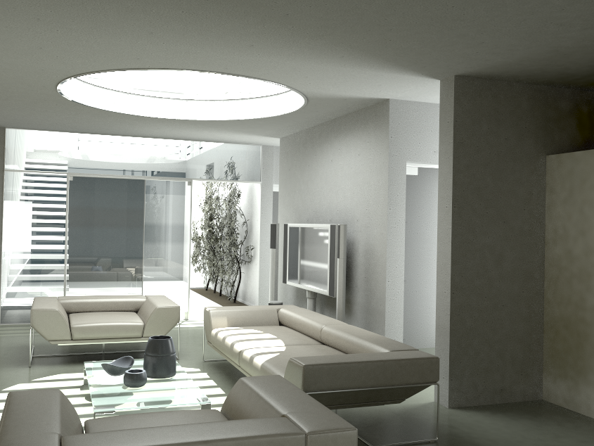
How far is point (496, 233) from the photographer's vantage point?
5.26 metres

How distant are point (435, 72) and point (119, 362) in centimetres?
352

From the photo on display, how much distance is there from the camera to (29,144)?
28.0ft

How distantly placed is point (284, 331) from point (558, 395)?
7.99 ft

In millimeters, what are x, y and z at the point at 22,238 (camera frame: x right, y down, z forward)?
(-3793, 209, 8519)

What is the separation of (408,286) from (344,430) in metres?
3.76

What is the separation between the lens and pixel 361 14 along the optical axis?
3674 millimetres

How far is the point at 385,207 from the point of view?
6.11 m

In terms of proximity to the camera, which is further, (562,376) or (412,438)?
(562,376)

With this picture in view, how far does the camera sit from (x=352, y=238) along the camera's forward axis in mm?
6761

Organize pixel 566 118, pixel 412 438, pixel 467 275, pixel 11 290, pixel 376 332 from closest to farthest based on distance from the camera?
pixel 412 438 < pixel 467 275 < pixel 566 118 < pixel 376 332 < pixel 11 290

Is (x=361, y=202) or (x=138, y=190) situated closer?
(x=361, y=202)

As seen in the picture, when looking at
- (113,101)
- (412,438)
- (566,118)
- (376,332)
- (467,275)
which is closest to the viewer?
(412,438)

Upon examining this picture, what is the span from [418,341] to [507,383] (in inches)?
48.2

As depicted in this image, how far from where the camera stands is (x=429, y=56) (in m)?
4.56

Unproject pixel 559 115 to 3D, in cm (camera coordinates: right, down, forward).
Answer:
(229, -94, 550)

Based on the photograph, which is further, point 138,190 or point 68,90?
point 138,190

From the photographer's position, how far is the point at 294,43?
428 centimetres

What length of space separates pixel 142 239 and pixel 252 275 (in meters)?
1.95

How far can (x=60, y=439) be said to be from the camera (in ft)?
8.35

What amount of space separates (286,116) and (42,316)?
3.39m

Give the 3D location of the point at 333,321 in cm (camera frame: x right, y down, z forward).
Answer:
(33, 89, 566)

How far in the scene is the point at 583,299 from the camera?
16.6ft
